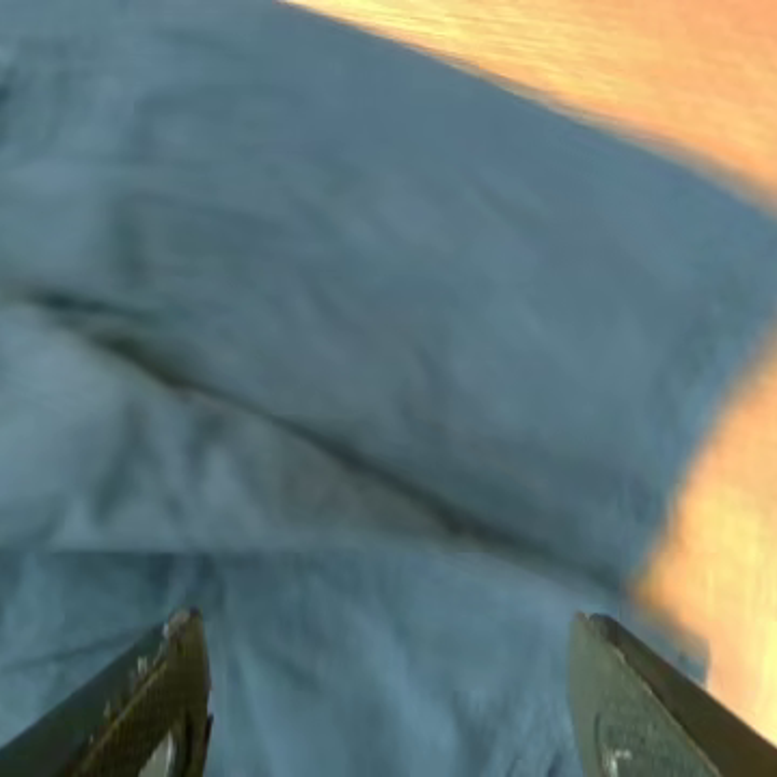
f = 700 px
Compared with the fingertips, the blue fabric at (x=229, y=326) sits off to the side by 6 cm left.
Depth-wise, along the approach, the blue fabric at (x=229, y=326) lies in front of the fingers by 16 cm.
